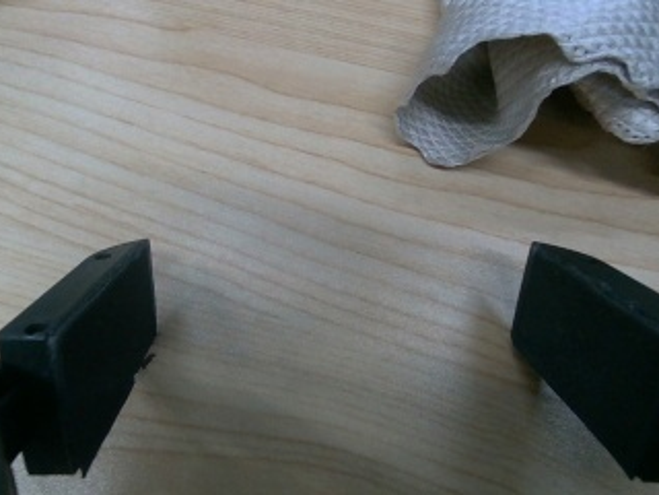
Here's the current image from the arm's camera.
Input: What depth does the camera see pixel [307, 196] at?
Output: About 11.7 centimeters.
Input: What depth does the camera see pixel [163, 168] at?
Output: About 11.8 centimeters.
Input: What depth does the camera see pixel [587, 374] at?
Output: About 7.4 centimeters.
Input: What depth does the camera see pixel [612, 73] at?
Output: About 9.2 centimeters.
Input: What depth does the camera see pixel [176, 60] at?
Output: About 13.7 centimeters.
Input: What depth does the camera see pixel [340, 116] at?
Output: About 13.1 centimeters.
